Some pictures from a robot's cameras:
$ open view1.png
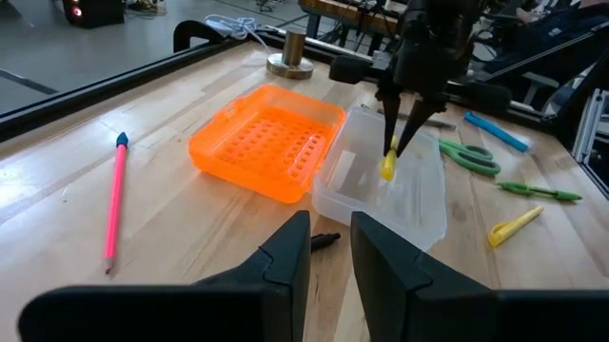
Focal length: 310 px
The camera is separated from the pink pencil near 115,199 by 0.27 metres.
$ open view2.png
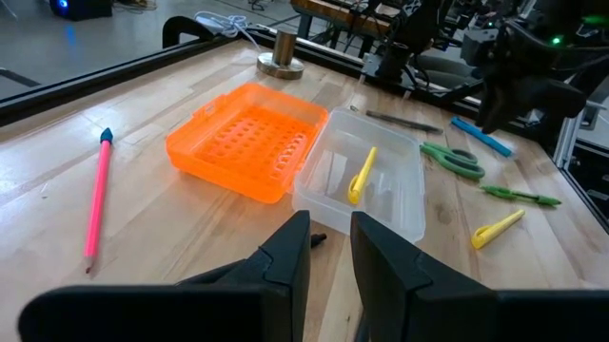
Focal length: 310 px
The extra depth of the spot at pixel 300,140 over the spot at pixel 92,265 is 0.21 metres.
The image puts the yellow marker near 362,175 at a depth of 0.38 metres.
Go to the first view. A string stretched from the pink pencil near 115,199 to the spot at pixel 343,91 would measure 0.46 metres.
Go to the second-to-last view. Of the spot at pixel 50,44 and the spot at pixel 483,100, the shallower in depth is the spot at pixel 483,100.
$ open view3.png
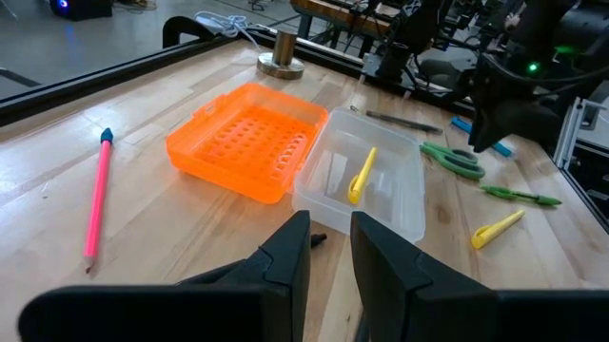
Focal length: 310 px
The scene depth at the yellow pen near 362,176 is 0.37 metres.
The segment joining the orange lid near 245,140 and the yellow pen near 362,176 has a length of 0.15 metres.
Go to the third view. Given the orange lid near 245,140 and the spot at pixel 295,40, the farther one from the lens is the spot at pixel 295,40.
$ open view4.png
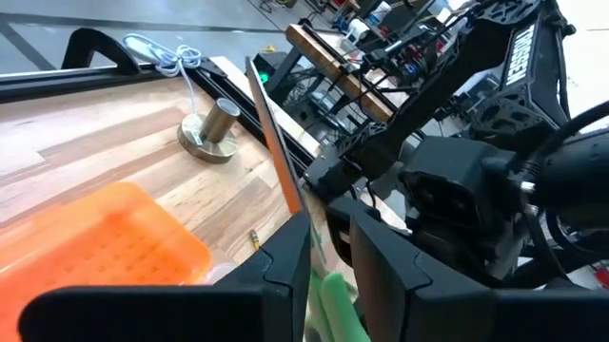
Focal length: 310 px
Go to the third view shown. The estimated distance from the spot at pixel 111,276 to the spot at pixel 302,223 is 0.19 metres.
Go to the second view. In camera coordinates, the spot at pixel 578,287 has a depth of 0.33 metres.
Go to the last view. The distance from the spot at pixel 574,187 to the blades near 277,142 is 0.18 metres.
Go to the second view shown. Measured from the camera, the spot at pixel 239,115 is 0.43 metres away.
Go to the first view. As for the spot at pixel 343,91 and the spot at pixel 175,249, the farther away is the spot at pixel 343,91.
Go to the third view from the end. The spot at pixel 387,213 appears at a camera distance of 0.35 metres.
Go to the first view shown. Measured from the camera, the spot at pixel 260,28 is 0.74 metres away.
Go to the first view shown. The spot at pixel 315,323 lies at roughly 0.22 metres from the camera.
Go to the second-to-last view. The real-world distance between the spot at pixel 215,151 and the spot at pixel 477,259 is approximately 0.31 metres.
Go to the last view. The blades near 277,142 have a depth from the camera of 0.13 metres.
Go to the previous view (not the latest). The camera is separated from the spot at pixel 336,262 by 0.28 metres.
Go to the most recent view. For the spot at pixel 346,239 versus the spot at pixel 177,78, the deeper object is the spot at pixel 177,78.
